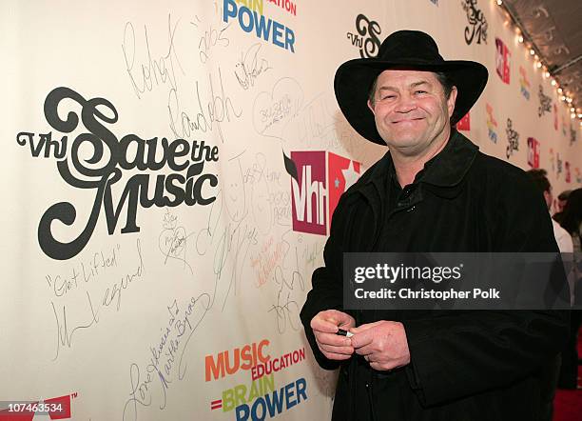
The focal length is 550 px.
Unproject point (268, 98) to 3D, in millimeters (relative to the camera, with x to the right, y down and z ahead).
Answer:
(-98, -490, 2430)

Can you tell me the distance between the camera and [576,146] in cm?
1054

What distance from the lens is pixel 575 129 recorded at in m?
10.5

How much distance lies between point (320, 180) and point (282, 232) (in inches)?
15.7

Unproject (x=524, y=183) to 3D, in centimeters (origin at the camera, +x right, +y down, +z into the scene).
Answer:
(55, -6, 131)

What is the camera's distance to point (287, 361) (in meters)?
2.51

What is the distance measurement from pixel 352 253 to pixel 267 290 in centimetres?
91

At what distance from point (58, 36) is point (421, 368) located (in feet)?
4.47

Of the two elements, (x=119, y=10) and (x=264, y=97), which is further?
(x=264, y=97)

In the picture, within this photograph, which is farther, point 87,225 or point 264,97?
point 264,97

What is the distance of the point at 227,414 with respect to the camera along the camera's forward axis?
7.16 feet

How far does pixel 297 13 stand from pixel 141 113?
42.6 inches

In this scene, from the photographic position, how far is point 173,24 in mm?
1984

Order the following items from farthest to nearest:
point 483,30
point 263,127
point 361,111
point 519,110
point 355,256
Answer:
point 519,110, point 483,30, point 263,127, point 361,111, point 355,256

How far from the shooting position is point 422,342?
122 cm

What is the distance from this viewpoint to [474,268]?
4.34ft

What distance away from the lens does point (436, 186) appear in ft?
4.54

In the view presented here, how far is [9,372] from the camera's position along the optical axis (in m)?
1.54

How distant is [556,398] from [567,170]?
6.23 metres

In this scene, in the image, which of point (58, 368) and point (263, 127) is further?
point (263, 127)

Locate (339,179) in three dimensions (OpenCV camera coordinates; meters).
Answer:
(0.25, -0.16, 2.90)

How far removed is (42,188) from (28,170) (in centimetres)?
6

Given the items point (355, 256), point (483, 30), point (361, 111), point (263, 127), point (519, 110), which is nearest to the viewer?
point (355, 256)
